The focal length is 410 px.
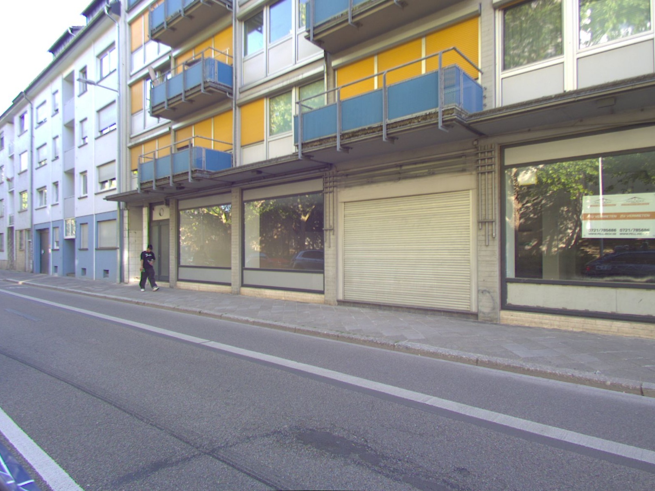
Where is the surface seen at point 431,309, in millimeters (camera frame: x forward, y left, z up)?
(8734, -2209, -1321)

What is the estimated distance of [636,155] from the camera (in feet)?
22.9

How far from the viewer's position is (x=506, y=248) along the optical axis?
788cm

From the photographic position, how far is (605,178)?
11.5m

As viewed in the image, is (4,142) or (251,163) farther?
(4,142)

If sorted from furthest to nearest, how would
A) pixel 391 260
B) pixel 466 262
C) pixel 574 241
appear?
pixel 574 241 → pixel 391 260 → pixel 466 262

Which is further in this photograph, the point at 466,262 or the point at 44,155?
the point at 44,155

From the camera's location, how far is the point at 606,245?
18.5m

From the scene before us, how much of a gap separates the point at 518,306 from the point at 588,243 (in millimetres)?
13441

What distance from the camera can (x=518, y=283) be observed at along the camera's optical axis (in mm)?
7741

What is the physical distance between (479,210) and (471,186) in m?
0.54

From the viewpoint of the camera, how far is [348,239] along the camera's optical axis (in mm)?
10281

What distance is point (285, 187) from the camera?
38.7ft

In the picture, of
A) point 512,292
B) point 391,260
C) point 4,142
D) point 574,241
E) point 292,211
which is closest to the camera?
point 512,292

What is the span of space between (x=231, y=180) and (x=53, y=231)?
63.6 ft

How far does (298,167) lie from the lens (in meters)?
10.9

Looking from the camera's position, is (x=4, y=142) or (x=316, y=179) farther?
(x=4, y=142)

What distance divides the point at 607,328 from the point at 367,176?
5.60 meters

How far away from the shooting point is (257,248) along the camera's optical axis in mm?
13528

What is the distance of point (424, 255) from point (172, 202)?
10.7 meters

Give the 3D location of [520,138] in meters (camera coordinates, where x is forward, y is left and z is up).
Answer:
(7.70, -3.59, 1.94)

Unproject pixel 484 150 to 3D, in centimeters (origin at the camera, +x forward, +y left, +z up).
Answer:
(802, -306, 179)

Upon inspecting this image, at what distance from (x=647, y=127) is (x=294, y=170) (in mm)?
7525
